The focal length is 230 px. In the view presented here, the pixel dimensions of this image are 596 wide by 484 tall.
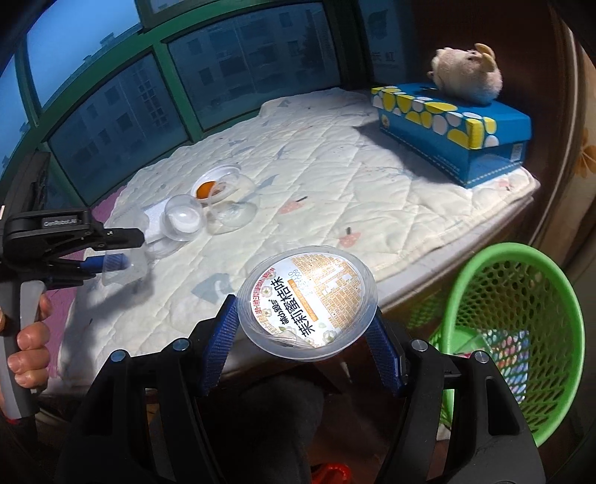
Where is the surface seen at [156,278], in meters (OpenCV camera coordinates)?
(-0.186, 0.050, 0.253)

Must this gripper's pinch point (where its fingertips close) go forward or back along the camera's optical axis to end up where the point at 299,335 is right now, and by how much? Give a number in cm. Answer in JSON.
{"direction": "back", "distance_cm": 3.0}

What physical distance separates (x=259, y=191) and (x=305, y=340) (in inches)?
10.23

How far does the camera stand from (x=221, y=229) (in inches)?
11.19

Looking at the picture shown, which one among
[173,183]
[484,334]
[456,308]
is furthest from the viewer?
[173,183]

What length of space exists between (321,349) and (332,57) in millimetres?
934

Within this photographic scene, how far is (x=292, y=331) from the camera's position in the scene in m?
0.100

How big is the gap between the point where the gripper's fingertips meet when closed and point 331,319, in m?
0.031

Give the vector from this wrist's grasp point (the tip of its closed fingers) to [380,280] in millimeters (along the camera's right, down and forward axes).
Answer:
(67, -2, 55)

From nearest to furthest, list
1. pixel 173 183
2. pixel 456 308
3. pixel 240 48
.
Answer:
pixel 456 308
pixel 173 183
pixel 240 48

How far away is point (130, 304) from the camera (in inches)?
9.14

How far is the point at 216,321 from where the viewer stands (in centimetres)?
9.2

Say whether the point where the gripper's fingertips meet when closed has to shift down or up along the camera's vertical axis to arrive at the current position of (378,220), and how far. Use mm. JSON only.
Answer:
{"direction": "up", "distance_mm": 57}

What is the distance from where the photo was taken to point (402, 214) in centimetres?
22.0

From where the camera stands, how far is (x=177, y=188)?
43.6 cm

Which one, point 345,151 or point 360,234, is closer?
point 360,234

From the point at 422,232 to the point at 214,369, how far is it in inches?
7.96

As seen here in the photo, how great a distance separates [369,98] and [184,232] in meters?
0.608

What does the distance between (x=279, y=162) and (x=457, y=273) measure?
0.315 m

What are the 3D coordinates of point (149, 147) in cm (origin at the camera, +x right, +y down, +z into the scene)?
(-55.1, -33.8, 65.8)

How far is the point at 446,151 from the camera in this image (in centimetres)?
22.0

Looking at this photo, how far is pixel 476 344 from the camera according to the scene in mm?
325

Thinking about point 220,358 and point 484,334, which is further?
point 484,334

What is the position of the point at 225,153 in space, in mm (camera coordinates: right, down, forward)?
(-175, -204, 494)

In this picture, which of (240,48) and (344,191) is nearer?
(344,191)

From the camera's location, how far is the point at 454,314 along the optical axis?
0.582ft

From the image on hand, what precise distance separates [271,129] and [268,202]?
0.321 m
